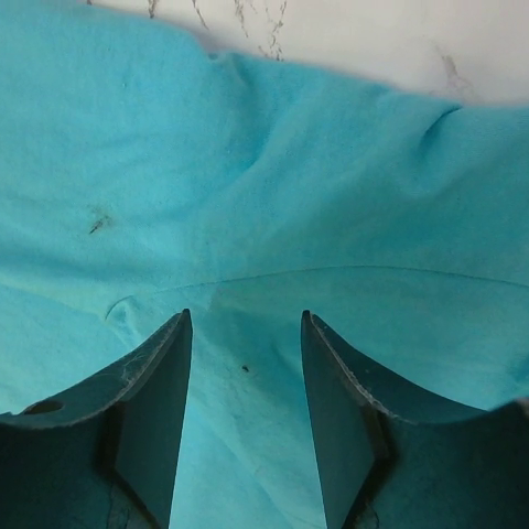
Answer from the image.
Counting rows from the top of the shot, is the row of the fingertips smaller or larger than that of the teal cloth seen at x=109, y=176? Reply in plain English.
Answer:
The row number is larger for the fingertips.
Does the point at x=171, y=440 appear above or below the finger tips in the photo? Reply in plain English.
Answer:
The point at x=171, y=440 appears below the finger tips in the photo.
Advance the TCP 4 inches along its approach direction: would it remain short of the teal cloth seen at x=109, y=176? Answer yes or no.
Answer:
No
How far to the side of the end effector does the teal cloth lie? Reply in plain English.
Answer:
It's 2.2 inches to the left.
